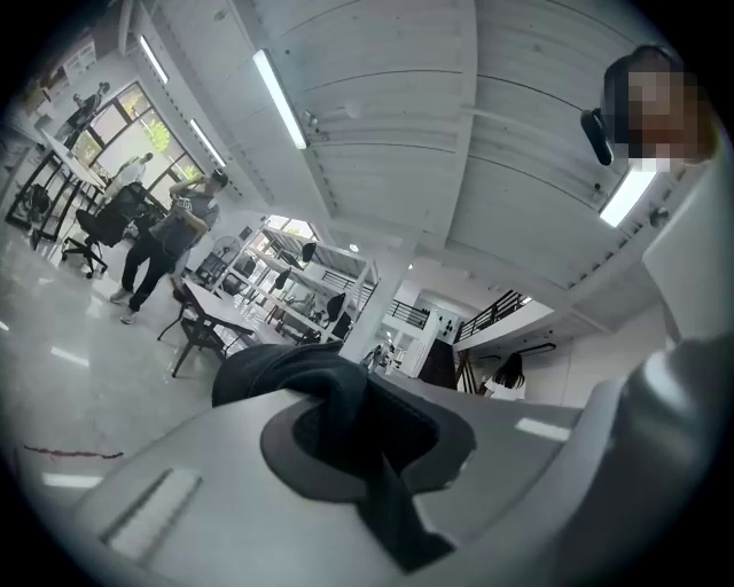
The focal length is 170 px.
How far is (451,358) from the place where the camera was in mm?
5961

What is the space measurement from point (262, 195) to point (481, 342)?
272.10 inches

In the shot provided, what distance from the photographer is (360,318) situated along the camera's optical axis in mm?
1995

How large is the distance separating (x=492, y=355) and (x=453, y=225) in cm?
496.1

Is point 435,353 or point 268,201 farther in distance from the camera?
point 435,353

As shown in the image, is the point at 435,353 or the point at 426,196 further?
the point at 435,353

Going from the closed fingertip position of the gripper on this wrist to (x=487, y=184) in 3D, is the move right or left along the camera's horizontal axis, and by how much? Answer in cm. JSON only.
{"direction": "right", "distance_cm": 125.3}

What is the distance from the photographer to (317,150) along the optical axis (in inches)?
77.20

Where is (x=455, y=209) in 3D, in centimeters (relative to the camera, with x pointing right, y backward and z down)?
(112.6, -180.6, -97.1)

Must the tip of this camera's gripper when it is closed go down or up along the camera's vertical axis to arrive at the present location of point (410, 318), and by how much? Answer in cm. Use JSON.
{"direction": "down", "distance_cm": 131.9}

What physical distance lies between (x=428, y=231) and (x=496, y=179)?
3.874 ft

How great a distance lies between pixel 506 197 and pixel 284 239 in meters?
2.870

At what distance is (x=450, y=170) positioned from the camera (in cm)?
144.2

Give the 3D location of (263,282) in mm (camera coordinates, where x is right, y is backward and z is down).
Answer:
(-4089, -6615, -315)

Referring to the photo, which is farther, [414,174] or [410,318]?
[410,318]

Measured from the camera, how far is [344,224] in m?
2.822

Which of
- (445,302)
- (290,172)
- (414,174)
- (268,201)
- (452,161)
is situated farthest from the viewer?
(445,302)

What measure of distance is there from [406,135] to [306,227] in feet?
21.292

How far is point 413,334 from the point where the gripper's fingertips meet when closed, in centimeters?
805.4

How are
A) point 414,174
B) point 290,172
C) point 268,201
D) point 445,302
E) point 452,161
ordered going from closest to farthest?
point 452,161 → point 414,174 → point 290,172 → point 268,201 → point 445,302

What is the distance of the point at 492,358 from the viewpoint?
4.600 meters

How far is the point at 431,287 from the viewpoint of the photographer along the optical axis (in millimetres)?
8175

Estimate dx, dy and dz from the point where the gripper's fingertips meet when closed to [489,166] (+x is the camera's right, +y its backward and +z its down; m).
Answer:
(1.179, -1.077, -1.206)

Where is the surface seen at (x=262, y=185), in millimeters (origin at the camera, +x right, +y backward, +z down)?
(-2252, -3239, -2384)

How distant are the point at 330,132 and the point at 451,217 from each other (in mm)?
1763

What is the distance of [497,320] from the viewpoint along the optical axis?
14.186ft

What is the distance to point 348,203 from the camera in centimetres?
269.3
